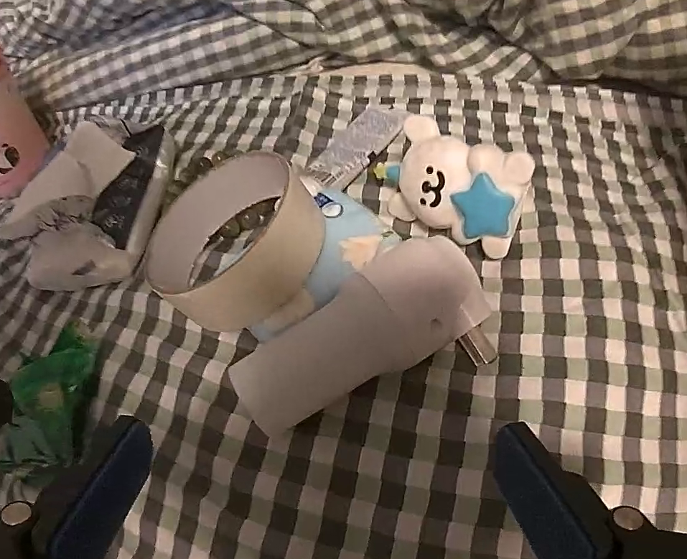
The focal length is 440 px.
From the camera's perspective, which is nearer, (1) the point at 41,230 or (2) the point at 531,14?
(1) the point at 41,230

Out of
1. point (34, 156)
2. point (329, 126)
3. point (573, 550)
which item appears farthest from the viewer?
point (34, 156)

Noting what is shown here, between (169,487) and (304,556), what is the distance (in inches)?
2.42

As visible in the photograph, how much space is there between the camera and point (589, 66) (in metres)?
0.239

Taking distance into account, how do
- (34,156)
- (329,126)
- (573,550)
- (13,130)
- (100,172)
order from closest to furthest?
(573,550) → (100,172) → (329,126) → (13,130) → (34,156)

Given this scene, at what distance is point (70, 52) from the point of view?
32.9 cm

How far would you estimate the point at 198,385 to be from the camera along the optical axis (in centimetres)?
18.1

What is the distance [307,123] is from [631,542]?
10.64 inches

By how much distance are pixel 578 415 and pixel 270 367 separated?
0.120 meters

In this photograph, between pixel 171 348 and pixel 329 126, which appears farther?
pixel 329 126

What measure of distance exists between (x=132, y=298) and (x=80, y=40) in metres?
0.292

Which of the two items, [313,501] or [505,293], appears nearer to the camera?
[313,501]

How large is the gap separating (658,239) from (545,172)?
7.4cm

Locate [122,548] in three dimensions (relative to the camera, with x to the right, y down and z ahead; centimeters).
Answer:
(-9.0, 11.0, 14.1)

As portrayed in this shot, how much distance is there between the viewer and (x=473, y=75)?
289mm

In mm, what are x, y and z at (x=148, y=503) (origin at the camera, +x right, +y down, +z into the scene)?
(-79, 91, 151)

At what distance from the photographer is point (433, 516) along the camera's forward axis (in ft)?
0.451

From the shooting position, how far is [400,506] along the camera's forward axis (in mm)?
142

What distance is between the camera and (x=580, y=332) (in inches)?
6.54

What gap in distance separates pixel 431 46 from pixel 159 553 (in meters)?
0.352

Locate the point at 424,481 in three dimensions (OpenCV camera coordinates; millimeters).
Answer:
(30, 72, 146)

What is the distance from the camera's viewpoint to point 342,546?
0.137 metres

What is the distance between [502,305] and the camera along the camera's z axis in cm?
18.3
